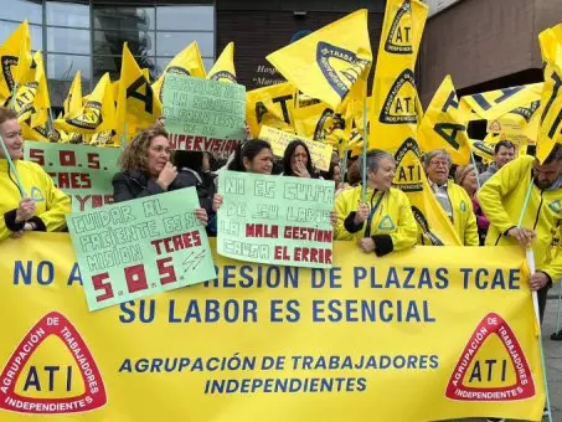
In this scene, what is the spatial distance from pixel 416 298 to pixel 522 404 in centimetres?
98

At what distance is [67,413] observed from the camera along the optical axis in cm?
368

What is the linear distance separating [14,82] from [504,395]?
6.85m

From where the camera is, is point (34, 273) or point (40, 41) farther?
point (40, 41)

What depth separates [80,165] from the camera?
19.2 feet

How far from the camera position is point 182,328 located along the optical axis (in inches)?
151

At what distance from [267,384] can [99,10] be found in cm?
2340

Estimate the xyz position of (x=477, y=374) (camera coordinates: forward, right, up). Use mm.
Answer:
(4038, 1232, -1026)

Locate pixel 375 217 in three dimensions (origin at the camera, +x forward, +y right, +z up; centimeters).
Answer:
(441, 64, -5)

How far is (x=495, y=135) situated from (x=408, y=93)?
561cm

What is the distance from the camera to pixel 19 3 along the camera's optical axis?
2392 centimetres

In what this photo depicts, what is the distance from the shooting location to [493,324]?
409cm

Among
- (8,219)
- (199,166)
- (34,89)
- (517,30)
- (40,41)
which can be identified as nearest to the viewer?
(8,219)

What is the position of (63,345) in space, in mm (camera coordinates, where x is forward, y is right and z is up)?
(3699, -1207, -750)

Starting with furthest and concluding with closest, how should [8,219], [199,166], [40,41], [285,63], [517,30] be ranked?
1. [40,41]
2. [517,30]
3. [199,166]
4. [285,63]
5. [8,219]

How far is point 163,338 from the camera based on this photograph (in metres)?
3.81

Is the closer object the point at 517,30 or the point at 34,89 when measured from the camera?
the point at 34,89

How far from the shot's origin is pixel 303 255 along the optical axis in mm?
3961

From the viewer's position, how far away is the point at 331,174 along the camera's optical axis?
8118 millimetres

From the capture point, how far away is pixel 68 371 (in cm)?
369

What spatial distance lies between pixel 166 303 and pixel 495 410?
2.16 meters

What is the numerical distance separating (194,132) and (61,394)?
240cm

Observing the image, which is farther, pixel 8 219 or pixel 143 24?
pixel 143 24
